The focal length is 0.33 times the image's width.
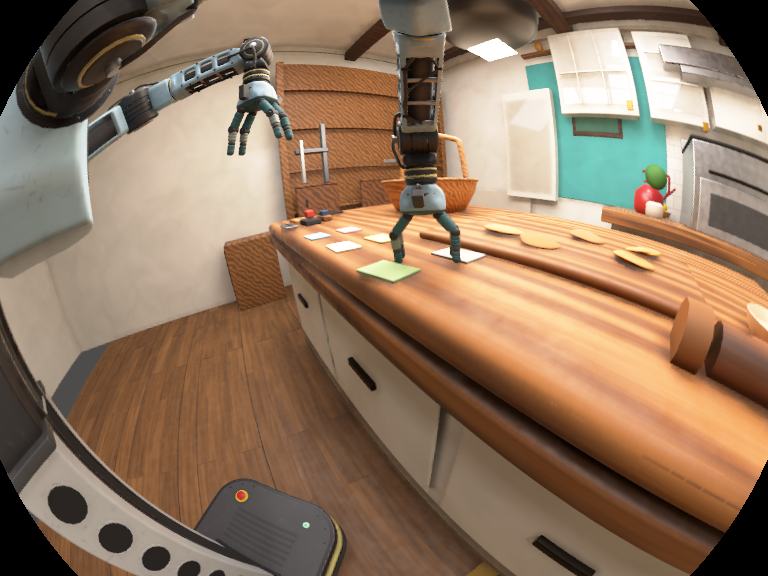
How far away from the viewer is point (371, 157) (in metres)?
2.728

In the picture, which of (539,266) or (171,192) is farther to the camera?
(171,192)

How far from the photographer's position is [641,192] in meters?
1.079

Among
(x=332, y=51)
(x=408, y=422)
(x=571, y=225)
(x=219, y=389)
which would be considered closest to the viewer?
(x=408, y=422)

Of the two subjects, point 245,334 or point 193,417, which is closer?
point 193,417

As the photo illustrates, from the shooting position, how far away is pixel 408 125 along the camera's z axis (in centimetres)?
33.9

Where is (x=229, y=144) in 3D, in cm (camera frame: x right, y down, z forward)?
(-32.2, -29.9, 40.0)

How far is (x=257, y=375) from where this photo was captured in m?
1.454

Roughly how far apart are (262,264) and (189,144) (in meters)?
1.607

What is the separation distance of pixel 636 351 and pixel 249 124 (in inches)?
29.37

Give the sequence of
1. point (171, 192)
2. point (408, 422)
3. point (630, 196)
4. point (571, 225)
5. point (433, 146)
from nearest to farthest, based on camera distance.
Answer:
point (433, 146) < point (408, 422) < point (571, 225) < point (630, 196) < point (171, 192)

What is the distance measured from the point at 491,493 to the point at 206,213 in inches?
119.18

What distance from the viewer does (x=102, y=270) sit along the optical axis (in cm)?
155.2

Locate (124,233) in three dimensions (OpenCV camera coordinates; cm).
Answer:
(-278.6, -58.5, 164.7)

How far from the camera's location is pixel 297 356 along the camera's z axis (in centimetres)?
164.4

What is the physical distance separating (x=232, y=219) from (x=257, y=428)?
2195 millimetres

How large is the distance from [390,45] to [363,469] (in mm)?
4085

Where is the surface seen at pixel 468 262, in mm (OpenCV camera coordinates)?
(159, -48, 457)

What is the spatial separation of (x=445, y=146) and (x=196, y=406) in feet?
13.050

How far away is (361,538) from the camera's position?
1.906 feet

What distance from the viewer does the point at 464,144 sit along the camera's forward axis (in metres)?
3.076

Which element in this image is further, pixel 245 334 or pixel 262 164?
pixel 262 164

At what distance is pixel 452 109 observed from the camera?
2.988m
